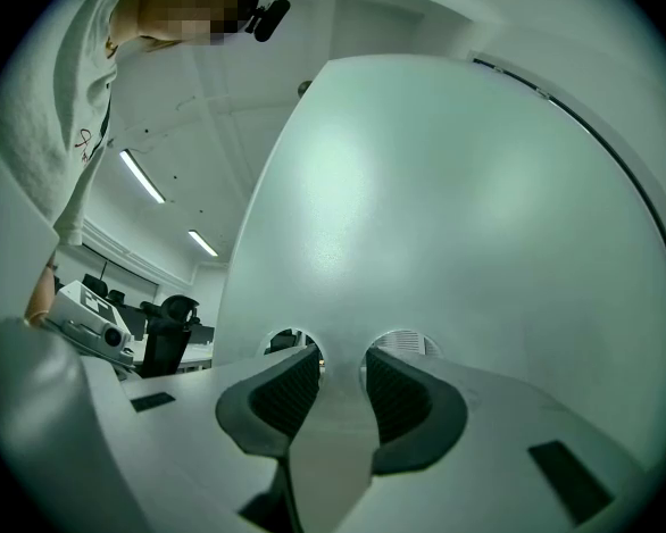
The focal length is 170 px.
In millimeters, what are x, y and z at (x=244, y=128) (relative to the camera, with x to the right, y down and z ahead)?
(-1213, -1845, 1793)

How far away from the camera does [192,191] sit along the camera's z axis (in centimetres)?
254.8

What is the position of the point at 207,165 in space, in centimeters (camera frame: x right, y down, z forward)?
(-203.6, -160.0, 216.1)

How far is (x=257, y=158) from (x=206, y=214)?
1831mm

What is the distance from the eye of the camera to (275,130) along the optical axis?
1.915m

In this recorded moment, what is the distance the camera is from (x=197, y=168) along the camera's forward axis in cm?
215.7

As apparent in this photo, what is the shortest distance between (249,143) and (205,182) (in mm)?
1165

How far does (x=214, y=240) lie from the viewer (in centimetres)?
394.8

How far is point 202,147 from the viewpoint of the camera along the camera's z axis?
72.81 inches

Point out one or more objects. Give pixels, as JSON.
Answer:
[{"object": "door", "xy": [429, 196]}]

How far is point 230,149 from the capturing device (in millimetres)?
2029

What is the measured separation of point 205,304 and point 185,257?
1469 mm

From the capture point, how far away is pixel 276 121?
5.850 feet

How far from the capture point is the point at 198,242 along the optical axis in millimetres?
3828

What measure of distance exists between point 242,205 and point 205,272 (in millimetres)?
3067
